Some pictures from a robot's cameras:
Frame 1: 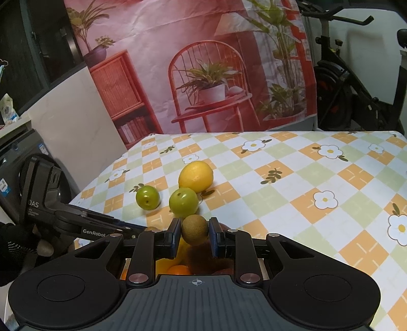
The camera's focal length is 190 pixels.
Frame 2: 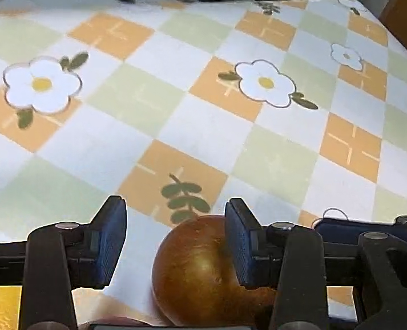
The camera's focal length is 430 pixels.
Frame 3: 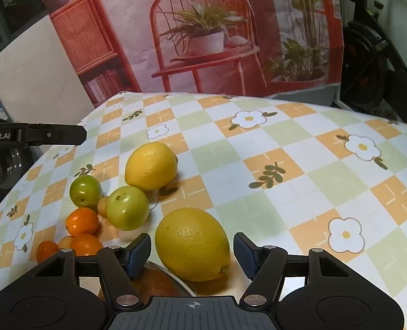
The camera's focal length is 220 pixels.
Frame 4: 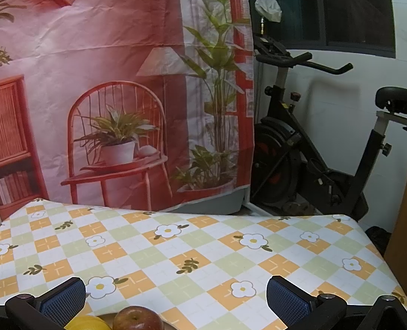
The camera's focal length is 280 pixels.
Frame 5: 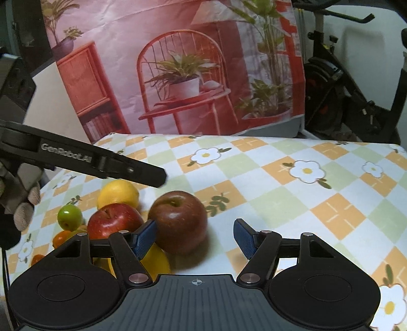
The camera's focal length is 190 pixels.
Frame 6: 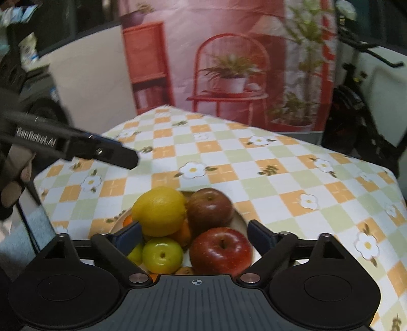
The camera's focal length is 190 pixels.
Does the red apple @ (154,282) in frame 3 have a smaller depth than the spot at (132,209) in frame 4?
Yep
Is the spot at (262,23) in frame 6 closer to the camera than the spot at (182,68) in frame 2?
Nope
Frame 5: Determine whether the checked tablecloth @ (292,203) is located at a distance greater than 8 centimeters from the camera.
Yep
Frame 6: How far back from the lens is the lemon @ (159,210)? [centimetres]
About 20.1 centimeters
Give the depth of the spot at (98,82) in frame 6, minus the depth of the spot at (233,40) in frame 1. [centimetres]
29.5 centimeters
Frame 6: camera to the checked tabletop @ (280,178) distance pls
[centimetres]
About 34.4 centimeters
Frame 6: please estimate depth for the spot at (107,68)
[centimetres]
About 100.9 centimeters
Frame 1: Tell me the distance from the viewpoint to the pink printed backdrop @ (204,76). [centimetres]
About 84.3 centimeters
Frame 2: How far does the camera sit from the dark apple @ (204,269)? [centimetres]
About 17.0 centimeters
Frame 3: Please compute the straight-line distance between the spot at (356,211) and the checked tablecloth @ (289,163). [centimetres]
About 9.8 centimeters
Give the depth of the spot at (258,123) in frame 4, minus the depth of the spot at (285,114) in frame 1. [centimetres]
48.1 centimeters
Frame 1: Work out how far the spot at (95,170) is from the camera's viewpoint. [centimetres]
About 127.1 centimeters
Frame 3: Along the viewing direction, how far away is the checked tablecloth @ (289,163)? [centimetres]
About 24.3 centimeters
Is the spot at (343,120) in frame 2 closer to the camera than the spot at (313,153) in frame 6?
Yep
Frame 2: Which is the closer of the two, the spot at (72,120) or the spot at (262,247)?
The spot at (262,247)
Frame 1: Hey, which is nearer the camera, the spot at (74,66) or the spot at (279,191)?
The spot at (279,191)
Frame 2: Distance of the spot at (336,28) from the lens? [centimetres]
About 44.9 centimeters
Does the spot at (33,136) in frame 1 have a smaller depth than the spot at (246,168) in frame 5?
Nope
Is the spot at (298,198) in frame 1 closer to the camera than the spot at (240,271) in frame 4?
Yep
